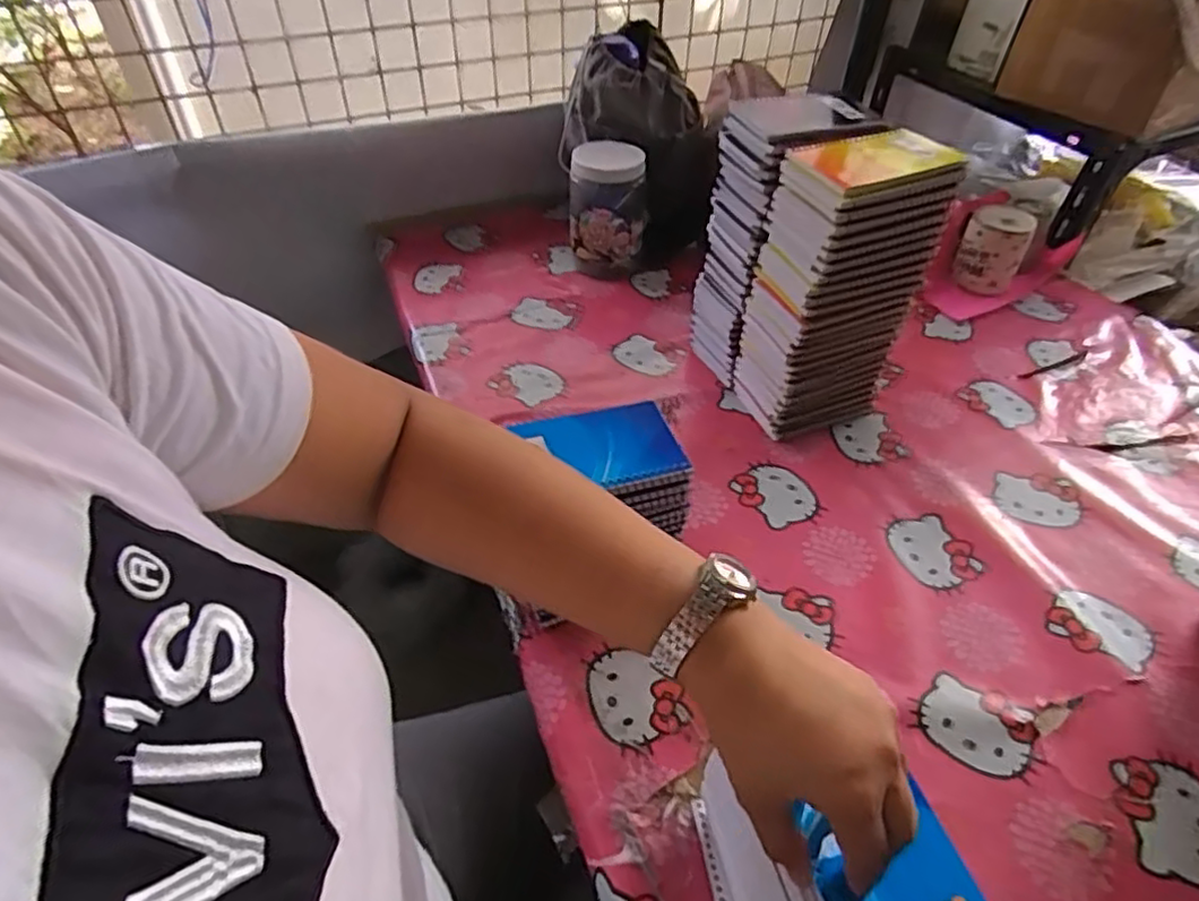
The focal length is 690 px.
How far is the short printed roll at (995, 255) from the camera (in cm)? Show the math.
Opposite edges: (1009, 204), (976, 293)
Physical size ≈ 12.9 cm
Size in the image = √((1009 − 976)² + (293 − 204)²) = 95 px
Distance = focal length × physical size / size in the image = 690 × 12.9 / 95 = 93.7 cm
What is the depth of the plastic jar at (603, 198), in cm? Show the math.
Opposite edges: (608, 140), (608, 270)
Physical size ≈ 17.9 cm
Size in the image = 270 − 140 = 130 px
Distance = focal length × physical size / size in the image = 690 × 17.9 / 130 = 95.0 cm
